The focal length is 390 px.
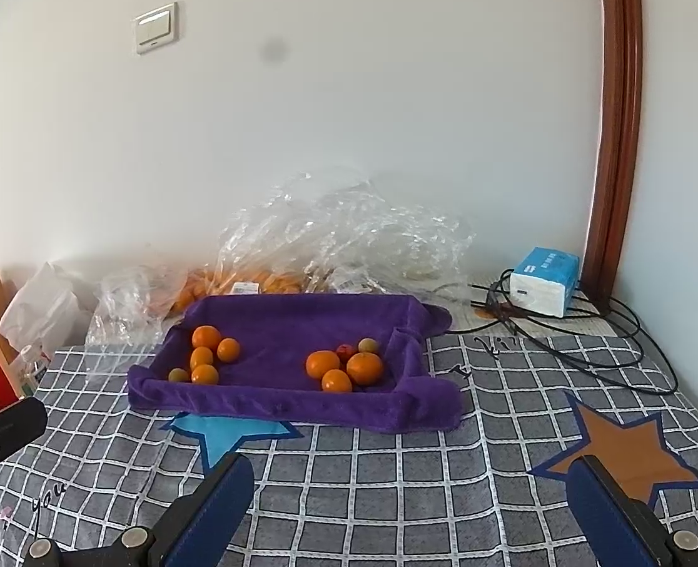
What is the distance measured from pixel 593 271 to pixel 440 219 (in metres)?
0.345

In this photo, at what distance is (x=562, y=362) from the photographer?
42.9 centimetres

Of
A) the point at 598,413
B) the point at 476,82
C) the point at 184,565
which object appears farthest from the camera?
the point at 476,82

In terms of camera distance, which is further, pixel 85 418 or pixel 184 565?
pixel 85 418

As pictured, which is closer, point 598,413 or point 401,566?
point 401,566

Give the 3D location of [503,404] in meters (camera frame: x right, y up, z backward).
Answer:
(0.163, -0.127, -0.372)

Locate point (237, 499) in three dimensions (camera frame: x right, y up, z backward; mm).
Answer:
(-32, -55, -89)

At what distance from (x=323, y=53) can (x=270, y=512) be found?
632 mm

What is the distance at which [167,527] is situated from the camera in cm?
6.5

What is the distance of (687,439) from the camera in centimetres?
27.7

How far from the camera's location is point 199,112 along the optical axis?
23.77 inches

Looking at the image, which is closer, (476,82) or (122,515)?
(122,515)

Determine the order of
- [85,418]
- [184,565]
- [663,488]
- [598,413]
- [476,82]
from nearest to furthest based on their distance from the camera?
[184,565] → [663,488] → [598,413] → [85,418] → [476,82]

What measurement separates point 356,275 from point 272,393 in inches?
10.01

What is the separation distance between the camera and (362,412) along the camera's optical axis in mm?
368

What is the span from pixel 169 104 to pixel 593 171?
0.775 meters

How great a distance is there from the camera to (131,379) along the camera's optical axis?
16.49 inches

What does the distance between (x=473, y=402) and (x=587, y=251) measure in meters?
0.466

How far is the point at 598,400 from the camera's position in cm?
35.5

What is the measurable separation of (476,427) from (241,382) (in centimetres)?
27.8

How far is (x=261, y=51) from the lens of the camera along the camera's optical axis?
555mm

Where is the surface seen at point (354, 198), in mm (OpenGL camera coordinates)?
(6, 141, -634)

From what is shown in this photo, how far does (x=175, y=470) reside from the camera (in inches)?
13.22
